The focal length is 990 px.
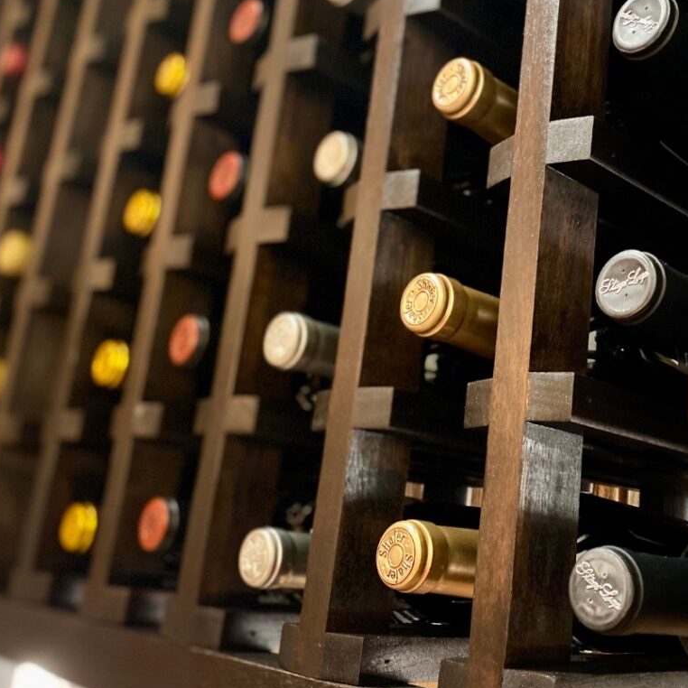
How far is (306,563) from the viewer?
636mm

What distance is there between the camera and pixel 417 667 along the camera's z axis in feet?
1.91

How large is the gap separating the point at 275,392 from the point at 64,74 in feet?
2.02

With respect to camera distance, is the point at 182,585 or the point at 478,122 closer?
the point at 478,122

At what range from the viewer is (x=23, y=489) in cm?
103

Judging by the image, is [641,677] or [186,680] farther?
[186,680]

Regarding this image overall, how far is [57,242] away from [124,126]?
16cm

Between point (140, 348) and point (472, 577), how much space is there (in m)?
0.40

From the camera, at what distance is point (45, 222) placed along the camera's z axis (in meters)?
1.06

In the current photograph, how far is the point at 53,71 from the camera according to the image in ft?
3.87

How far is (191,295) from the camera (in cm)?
84

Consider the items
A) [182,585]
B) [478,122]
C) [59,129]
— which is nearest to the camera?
[478,122]

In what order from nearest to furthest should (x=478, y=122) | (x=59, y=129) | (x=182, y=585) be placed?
1. (x=478, y=122)
2. (x=182, y=585)
3. (x=59, y=129)

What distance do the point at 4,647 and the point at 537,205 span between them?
0.65 meters

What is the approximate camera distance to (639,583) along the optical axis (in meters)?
0.42

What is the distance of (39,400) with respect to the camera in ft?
3.40

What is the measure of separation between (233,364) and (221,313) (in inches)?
8.9

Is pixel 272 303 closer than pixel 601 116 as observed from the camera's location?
No

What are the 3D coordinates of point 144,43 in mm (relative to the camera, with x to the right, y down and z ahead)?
(-199, -298, 982)

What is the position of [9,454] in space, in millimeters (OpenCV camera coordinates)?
(-341, 113, 1026)

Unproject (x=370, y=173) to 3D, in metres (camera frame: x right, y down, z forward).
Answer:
(0.02, -0.11, 0.64)

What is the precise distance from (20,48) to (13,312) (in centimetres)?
38

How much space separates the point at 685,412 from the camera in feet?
1.74
